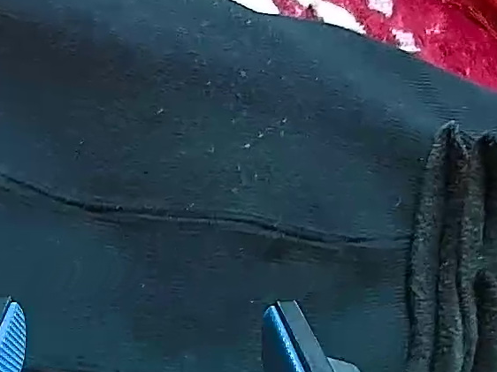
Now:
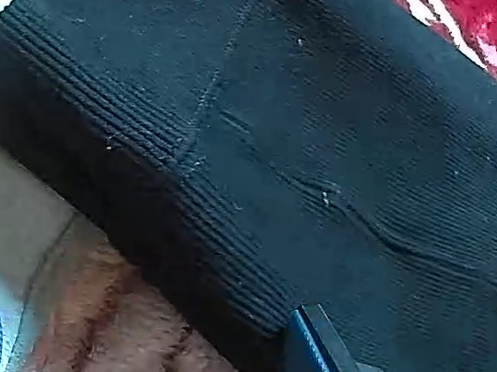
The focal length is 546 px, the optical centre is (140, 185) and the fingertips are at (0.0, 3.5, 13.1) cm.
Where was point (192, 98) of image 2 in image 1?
out of view
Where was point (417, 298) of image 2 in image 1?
[134, 256]
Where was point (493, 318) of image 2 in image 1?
[252, 258]
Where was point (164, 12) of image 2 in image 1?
out of view
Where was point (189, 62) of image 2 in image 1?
out of view
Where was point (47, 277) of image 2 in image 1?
out of view
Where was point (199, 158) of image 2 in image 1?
out of view
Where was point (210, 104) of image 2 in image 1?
out of view
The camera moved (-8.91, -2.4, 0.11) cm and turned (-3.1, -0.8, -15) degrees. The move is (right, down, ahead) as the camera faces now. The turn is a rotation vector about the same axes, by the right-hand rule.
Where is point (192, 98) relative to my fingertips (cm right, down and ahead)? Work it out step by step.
Same point in image 1: out of view, so can't triangulate
Depth ≈ 12.9 cm
Right of the camera = (x - centre x) * depth / focal length = (192 - 140) * 12.9 / 546 = 1.2 cm
Down from the camera = (y - centre y) * depth / focal length = (98 - 185) * 12.9 / 546 = -2.1 cm
From the fingertips = (right, down, depth) - fingertips = (1.2, -2.1, 12.9) - (0.0, 3.5, 13.1) = (1.2, -5.6, -0.2) cm
Is that point where the fingertips would close? no
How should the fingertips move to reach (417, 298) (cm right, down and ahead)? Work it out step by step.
Same point in image 1: (134, 256)
Lens distortion: too large to triangulate
Depth ≈ 14.8 cm
Right of the camera ≈ 8.4 cm
Down from the camera ≈ 3.4 cm
From the fingertips = (right, down, depth) - fingertips = (8.4, 3.4, 14.8) - (0.0, 3.5, 13.1) = (8.4, -0.1, 1.7) cm
Is that point where the fingertips would close? no
